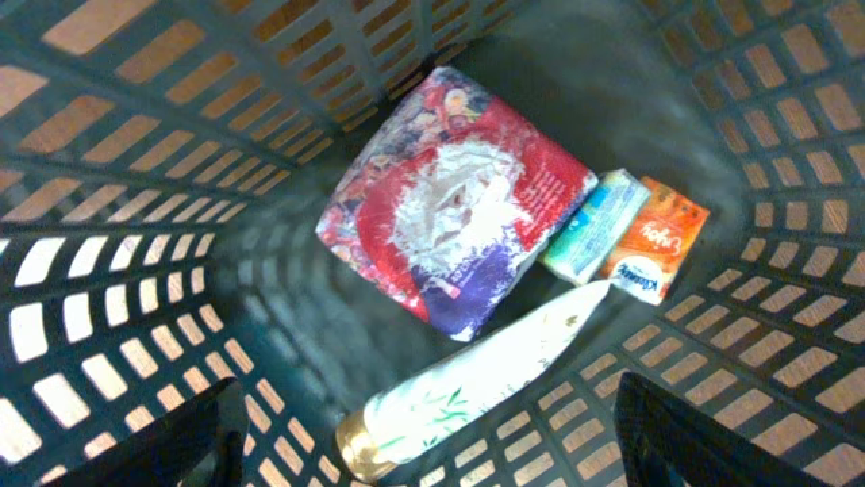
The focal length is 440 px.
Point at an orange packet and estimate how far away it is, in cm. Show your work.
Location: (641, 265)
Opposite edges: (625, 289), (676, 194)
Size in the image = sqrt((676 - 625)^2 + (289 - 194)^2) = 108 px
Physical size ≈ 7.2 cm
Depth = focal length * physical size / size in the image = 440 * 7.2 / 108 = 29.3 cm
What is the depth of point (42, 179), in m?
0.15
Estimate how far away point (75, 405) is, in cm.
20.6
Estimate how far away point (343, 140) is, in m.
0.30
